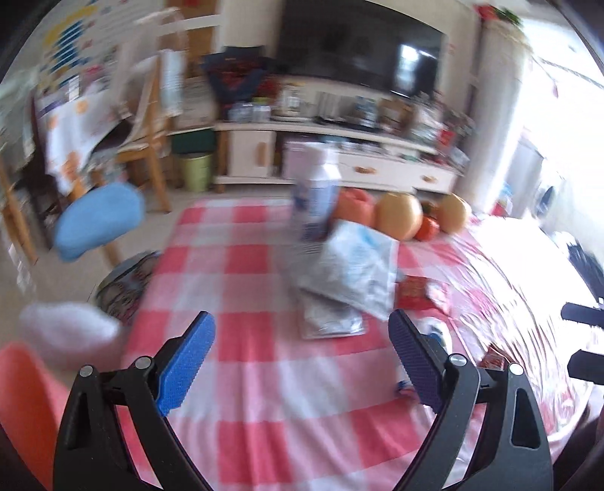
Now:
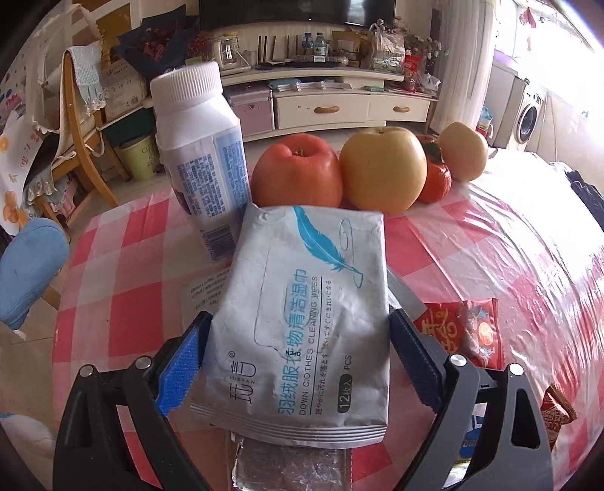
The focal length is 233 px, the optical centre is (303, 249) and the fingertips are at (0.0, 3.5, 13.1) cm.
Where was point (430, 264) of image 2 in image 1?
[415, 267]
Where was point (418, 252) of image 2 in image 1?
[408, 261]
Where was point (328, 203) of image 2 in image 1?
[369, 226]
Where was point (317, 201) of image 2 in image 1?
[364, 223]
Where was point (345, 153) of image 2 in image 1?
[379, 204]
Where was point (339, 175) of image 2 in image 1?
[375, 214]
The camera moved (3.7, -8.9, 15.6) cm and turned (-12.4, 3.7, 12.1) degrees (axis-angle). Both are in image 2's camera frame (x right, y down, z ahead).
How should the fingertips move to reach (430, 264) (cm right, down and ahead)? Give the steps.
Same point in image 1: (415, 267)
Lens distortion: noticeable, but triangulation still works here
With the camera's turn undone = (415, 267) rotated by (12.4, -3.7, -12.1) degrees = (395, 195)
Parallax in y = 195 - 264 = -69 px
Pixels from centre = 195 - 249 = -54 px
Depth = (focal length * move down - pixels from centre * move ahead) / parallax = (233 * (-8.9) - (-54) * 15.6) / (-69) = (-2073.7 - (-842.4)) / (-69) = -1231.3 / (-69) = 17.8 cm
Right of the camera ~ 10.9 cm
Down from the camera ~ 1.3 cm
From the fingertips = (right, down, depth) - fingertips = (10.9, 1.3, 17.8) - (0.0, 3.5, 13.1) = (10.9, -2.2, 4.7) cm
If I closed now, would that point be between the fingertips? no
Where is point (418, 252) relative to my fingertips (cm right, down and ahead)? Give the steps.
Same point in image 1: (408, 261)
Lens distortion: small
With the camera's turn undone = (408, 261) rotated by (12.4, -3.7, -12.1) degrees = (387, 190)
Parallax in y = 190 - 252 = -62 px
Pixels from centre = 190 - 249 = -59 px
Depth = (focal length * move down - pixels from centre * move ahead) / parallax = (233 * (-8.9) - (-59) * 15.6) / (-62) = (-2073.7 - (-920.4)) / (-62) = -1153.3 / (-62) = 18.6 cm
Right of the camera ~ 10.0 cm
Down from the camera ~ 0.2 cm
From the fingertips = (right, down, depth) - fingertips = (10.0, 0.2, 18.6) - (0.0, 3.5, 13.1) = (10.0, -3.3, 5.5) cm
If I closed now, would that point be between the fingertips? no
